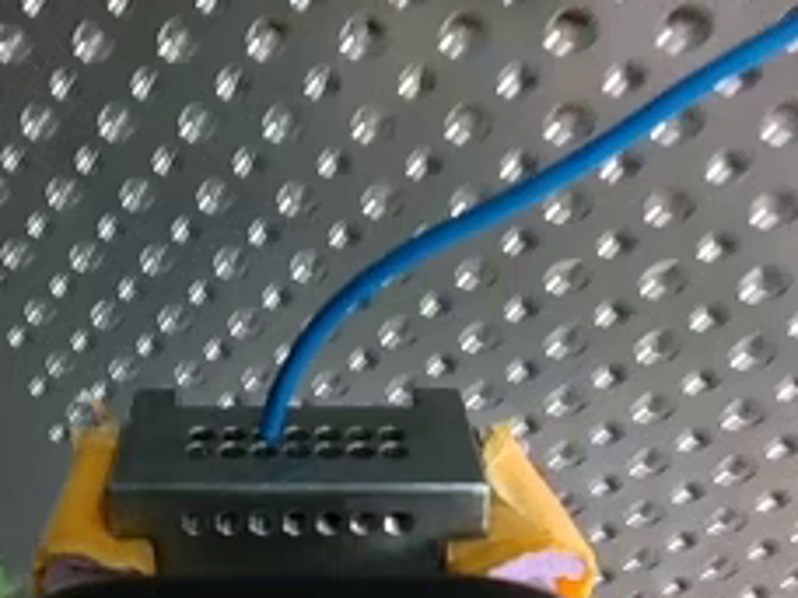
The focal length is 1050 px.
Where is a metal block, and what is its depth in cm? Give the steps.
Pixel: (348, 501)
Edges: (113, 482), (484, 482)
Apparent span = 484 - 113 = 371 px
Physical span ≈ 4.0 cm
Depth = focal length × physical span / apparent span = 1050 × 4.0 / 371 = 11.3 cm
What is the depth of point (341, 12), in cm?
21.3
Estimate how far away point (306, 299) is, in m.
0.265
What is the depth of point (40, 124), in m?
0.251
